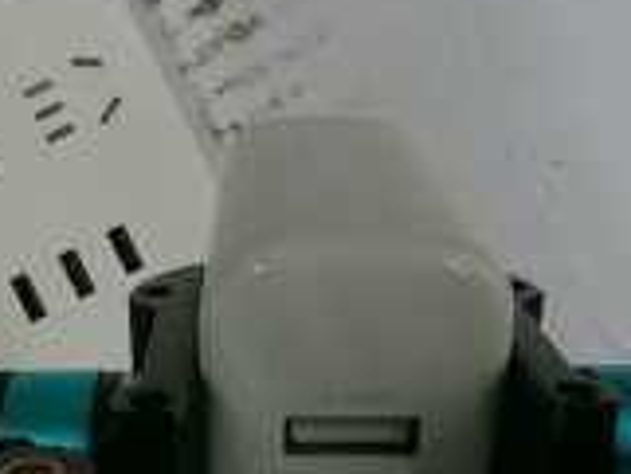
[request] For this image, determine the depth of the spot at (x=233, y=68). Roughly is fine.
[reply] 25 cm
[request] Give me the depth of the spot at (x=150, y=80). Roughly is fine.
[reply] 22 cm
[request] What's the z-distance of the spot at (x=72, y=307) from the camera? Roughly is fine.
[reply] 21 cm
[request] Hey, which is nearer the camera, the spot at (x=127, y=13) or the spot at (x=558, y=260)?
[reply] The spot at (x=127, y=13)
